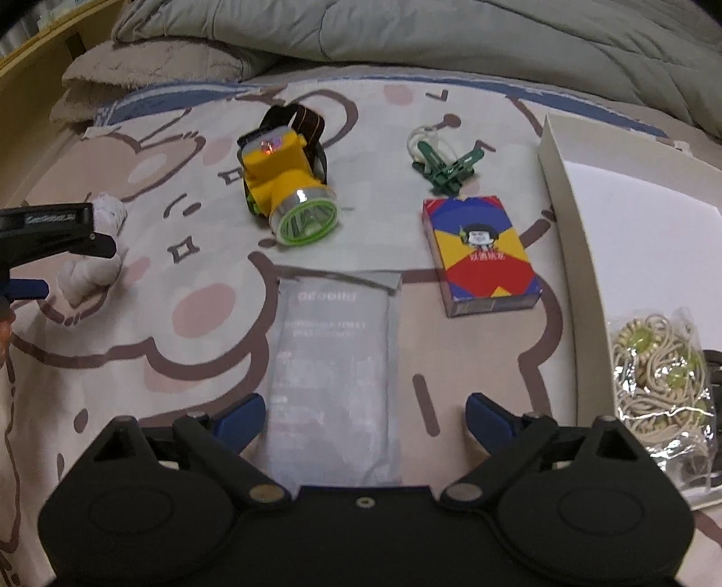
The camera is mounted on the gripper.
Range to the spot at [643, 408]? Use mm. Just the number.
127
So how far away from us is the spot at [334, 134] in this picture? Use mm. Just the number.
291
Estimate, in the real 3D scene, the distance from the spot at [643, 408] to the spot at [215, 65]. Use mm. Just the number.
672
